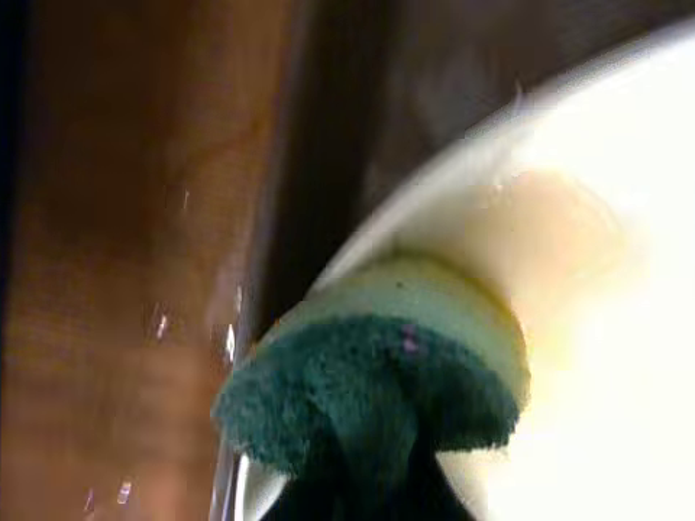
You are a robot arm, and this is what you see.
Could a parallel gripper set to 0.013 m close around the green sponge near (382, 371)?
no

